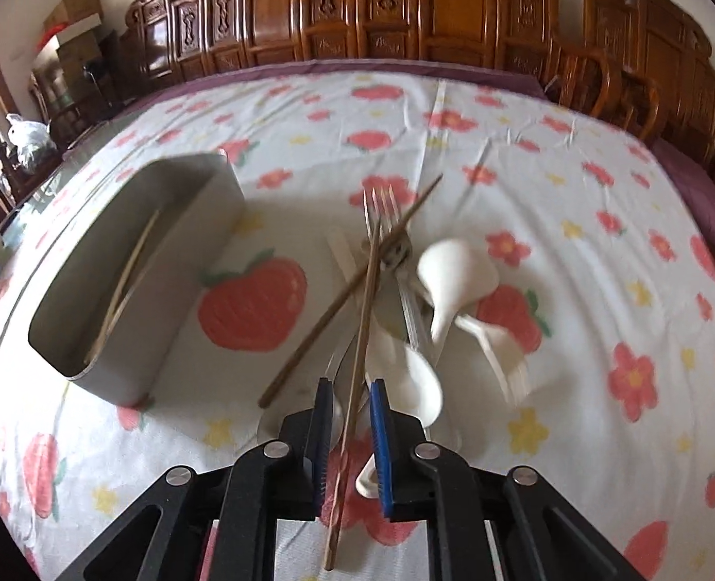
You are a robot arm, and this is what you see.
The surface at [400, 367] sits 17 centimetres from the camera.
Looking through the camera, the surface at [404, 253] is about 21 centimetres away.
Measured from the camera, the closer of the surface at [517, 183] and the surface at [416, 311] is the surface at [416, 311].
